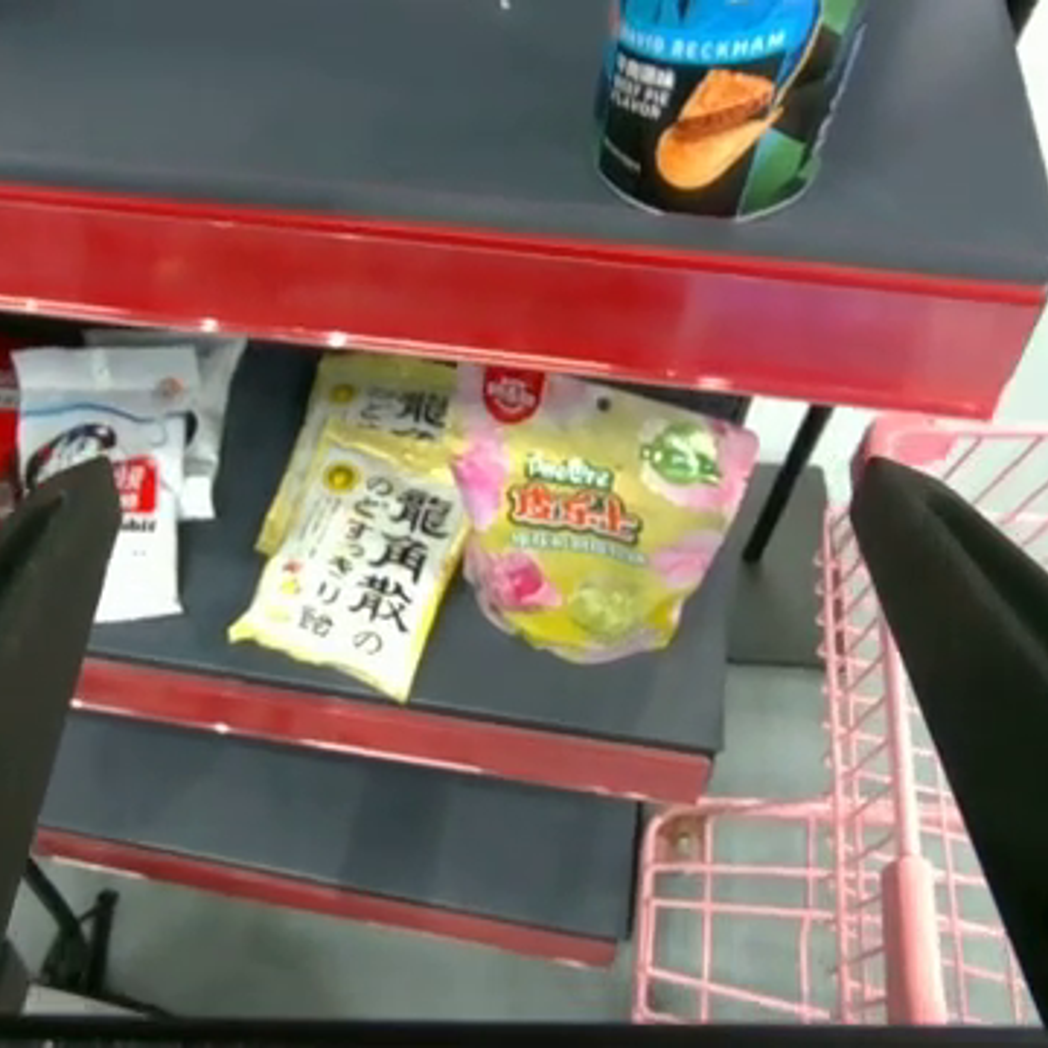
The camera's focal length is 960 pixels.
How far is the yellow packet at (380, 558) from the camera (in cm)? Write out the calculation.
True span ≈ 11.7 cm
Edges: (290, 525), (446, 583)
Apparent span = √((446 − 290)² + (583 − 525)²) = 166 px
Depth = focal length × true span / apparent span = 960 × 11.7 / 166 = 67.7 cm
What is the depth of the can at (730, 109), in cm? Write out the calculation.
True span ≈ 5.6 cm
Edges: (601, 109), (831, 109)
Apparent span = 831 − 601 = 230 px
Depth = focal length × true span / apparent span = 960 × 5.6 / 230 = 23.4 cm
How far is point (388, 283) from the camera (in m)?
0.281
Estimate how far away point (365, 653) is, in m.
0.636
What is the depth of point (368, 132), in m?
0.288
